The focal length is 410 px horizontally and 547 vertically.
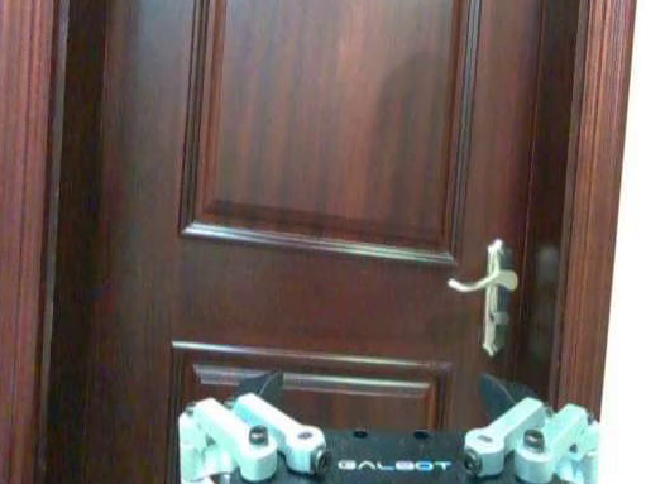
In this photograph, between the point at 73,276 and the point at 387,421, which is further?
the point at 387,421

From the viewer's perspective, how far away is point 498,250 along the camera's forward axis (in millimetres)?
648

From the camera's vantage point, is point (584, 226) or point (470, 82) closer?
point (584, 226)

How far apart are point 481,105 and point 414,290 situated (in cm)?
25.4

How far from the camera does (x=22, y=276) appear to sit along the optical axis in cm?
52.1

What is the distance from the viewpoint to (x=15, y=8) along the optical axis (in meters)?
0.522

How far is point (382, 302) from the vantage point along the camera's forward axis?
2.123ft

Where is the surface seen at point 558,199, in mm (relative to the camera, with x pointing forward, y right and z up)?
(588, 355, 49)

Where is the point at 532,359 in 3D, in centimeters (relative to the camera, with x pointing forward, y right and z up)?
(61.1, 32.9, -13.8)

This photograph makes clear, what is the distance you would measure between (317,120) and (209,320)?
0.282m

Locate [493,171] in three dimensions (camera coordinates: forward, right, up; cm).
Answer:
(65.7, 28.4, 8.8)

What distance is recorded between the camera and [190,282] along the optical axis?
633mm

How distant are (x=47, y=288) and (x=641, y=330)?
0.821 metres

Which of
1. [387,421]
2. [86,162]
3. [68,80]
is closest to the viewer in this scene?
[68,80]

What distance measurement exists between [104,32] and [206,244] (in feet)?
0.865

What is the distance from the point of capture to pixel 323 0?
649mm

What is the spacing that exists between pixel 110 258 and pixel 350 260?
13.87 inches

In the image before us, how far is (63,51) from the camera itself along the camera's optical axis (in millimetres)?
533

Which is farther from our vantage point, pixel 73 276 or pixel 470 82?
pixel 470 82

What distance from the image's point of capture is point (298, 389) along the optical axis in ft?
2.101

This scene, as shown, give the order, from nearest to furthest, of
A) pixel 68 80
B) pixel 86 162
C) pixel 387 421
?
1. pixel 68 80
2. pixel 86 162
3. pixel 387 421

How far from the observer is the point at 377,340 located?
2.120ft

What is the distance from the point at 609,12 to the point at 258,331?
624 millimetres
